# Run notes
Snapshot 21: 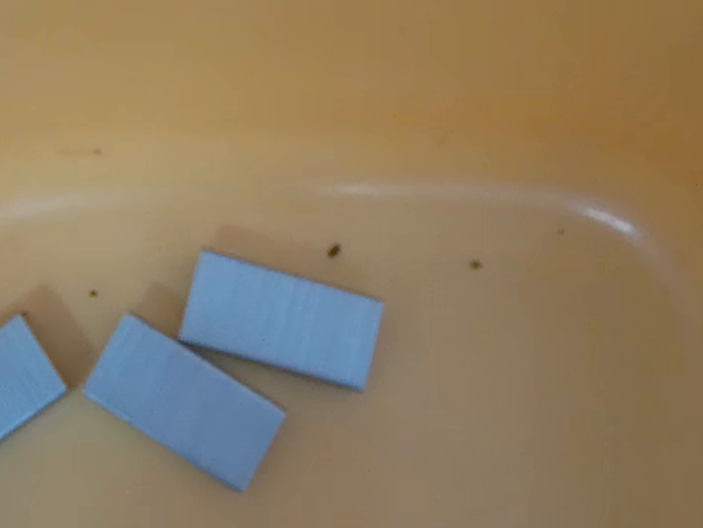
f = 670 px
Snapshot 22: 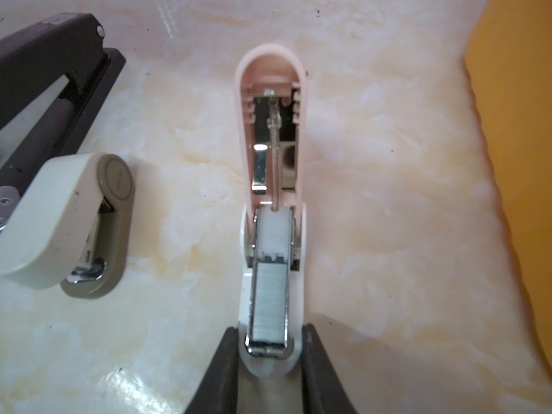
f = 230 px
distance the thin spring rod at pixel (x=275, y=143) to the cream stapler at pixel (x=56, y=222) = 0.09 meters
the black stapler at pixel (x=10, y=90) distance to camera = 0.11 meters
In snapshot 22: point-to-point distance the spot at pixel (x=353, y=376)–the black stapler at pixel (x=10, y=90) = 0.20 meters
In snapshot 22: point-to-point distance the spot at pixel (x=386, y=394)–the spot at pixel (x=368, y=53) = 0.19 meters
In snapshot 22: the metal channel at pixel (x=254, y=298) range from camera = 0.09 meters
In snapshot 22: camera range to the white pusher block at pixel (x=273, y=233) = 0.09 meters
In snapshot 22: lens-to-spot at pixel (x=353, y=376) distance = 0.09 meters
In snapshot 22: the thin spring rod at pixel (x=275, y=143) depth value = 0.08 meters
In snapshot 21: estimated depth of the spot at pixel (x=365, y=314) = 0.10 meters
